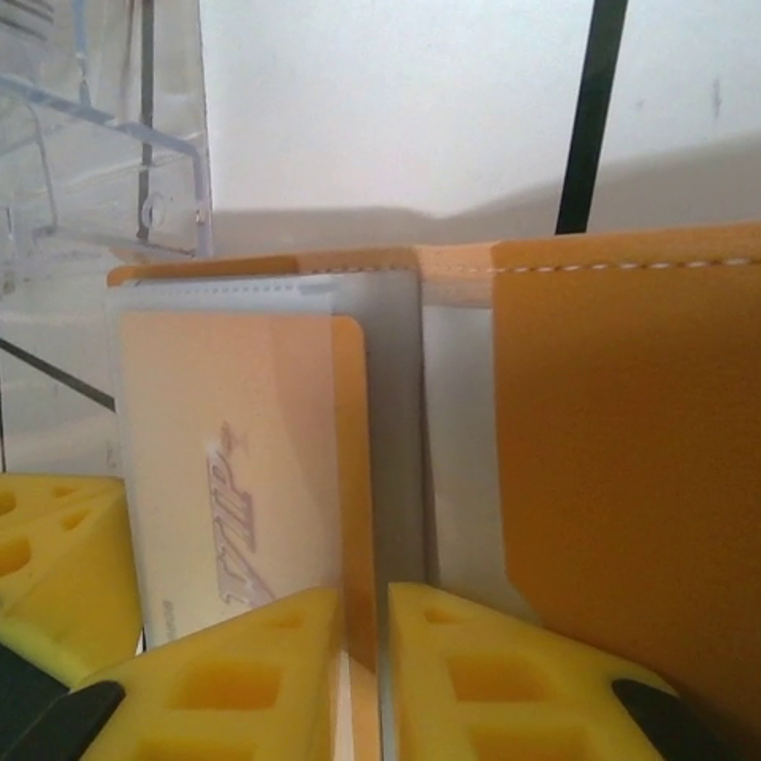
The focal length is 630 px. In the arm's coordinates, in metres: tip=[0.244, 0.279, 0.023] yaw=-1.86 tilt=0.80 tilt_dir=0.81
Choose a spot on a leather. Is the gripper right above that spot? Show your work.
Leather: pixel (669, 428)
Going straight down, the gripper lands at: (365, 618)
Offset right in the picture ≈ 0.039 m
Offset up in the picture ≈ 0.033 m
Picture right, in the arm's axes = (cos(yaw), sin(yaw)) = (cos(-1.86), sin(-1.86)) = (-0.285, -0.958)
Picture up, in the arm's axes = (-sin(yaw), cos(yaw)) = (0.958, -0.285)
Move = offset right × picture right + offset up × picture up = 0.039 × (-0.285, -0.958) + 0.033 × (0.958, -0.285) = (0.020, -0.047) m
Goal = tip + move = (0.244, 0.279) + (0.020, -0.047) = (0.264, 0.232) m
Length of the move = √(0.020² + (-0.047)²) = 0.051 m
Lined up (within 0.02 m)? 0.051 ≥ 0.02, so no
